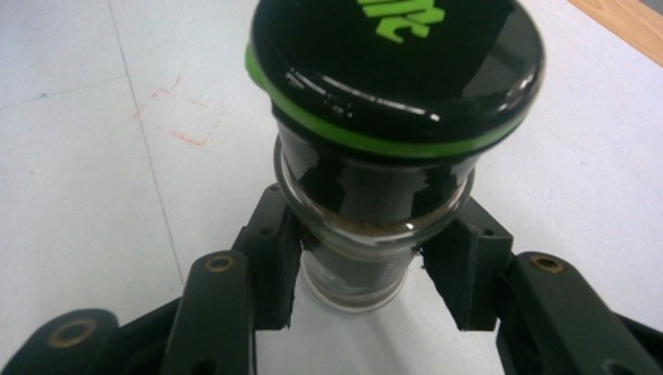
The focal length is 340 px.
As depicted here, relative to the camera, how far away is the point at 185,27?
0.210 meters

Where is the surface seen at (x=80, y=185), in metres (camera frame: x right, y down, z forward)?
(-0.113, -0.001, 0.152)

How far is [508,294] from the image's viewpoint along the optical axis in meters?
0.065

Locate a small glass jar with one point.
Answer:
(396, 71)

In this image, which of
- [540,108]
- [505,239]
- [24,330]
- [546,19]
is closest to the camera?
[505,239]

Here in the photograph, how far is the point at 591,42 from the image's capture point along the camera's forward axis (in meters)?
0.217

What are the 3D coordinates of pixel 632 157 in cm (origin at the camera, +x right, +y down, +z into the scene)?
(15.3, -1.5, 17.1)

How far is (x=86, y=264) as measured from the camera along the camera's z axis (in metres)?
0.134

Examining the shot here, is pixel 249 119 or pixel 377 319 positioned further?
pixel 249 119

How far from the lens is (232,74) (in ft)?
0.628

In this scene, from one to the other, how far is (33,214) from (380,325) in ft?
0.498

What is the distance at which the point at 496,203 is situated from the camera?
15.5 cm

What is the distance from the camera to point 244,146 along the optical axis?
0.167m

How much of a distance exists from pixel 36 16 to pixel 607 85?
0.346 m

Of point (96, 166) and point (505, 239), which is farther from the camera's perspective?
point (96, 166)

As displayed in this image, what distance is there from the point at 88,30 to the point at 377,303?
0.753 ft

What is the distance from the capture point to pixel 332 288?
3.66 inches

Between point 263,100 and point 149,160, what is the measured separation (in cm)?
6.4
